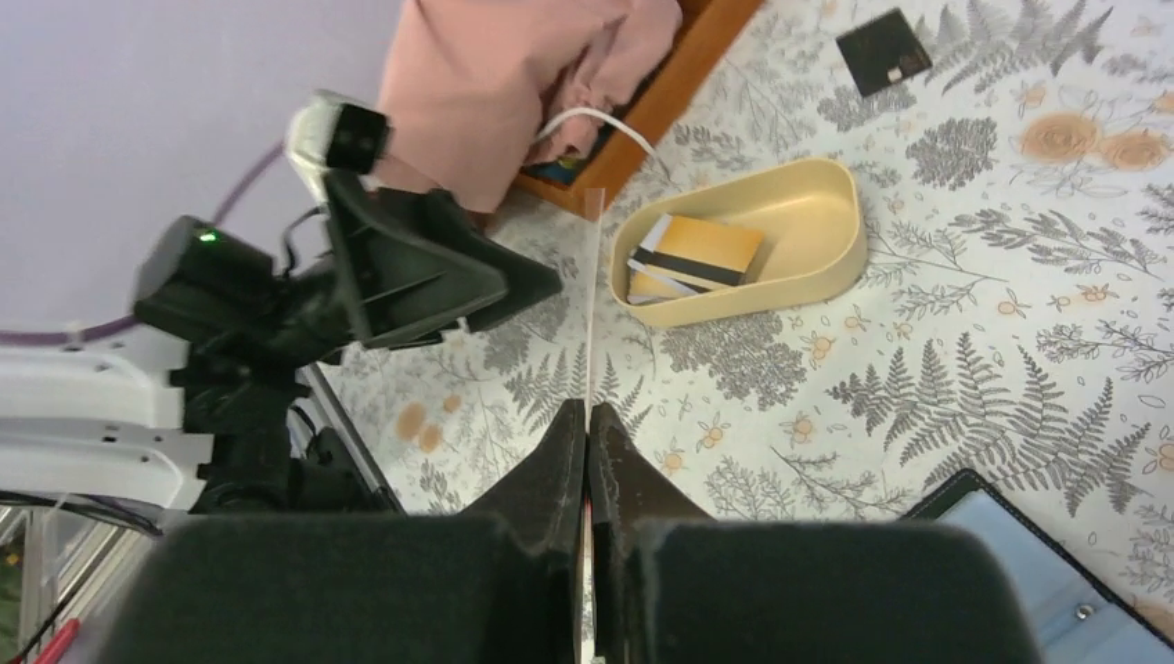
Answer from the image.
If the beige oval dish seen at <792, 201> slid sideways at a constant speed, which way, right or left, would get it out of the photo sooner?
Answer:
Right
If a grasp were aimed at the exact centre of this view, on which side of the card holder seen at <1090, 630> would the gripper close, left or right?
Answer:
Left
